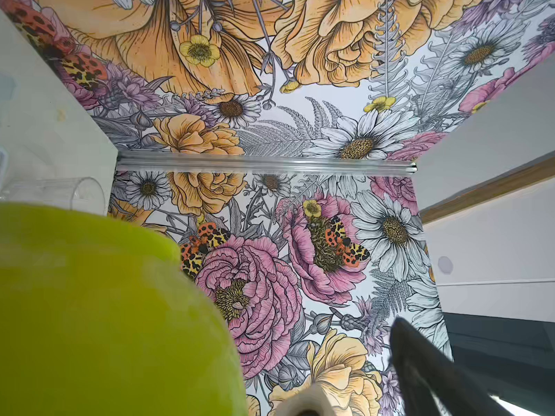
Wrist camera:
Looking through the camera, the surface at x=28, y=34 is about 35.8 centimetres away.
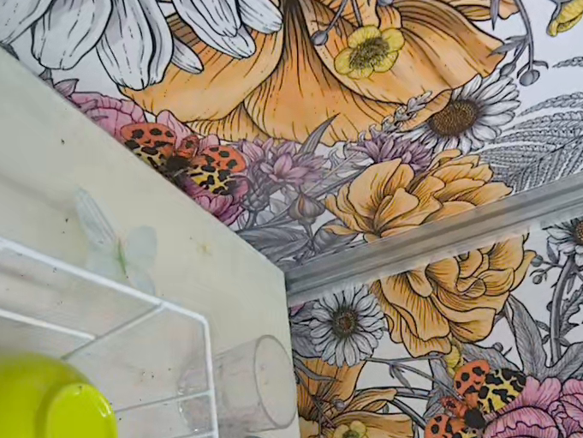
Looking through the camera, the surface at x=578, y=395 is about 67.2 centimetres away.
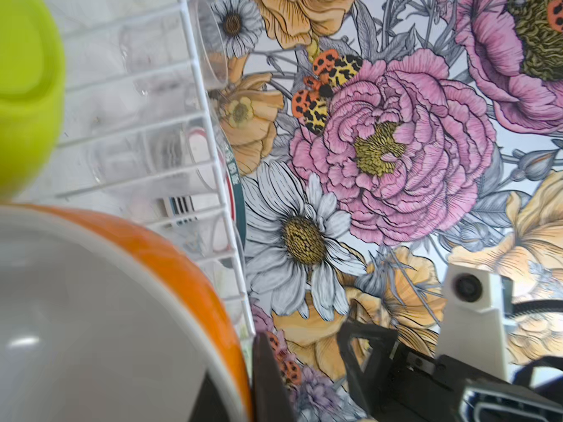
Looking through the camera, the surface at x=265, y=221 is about 62.2 centimetres away.
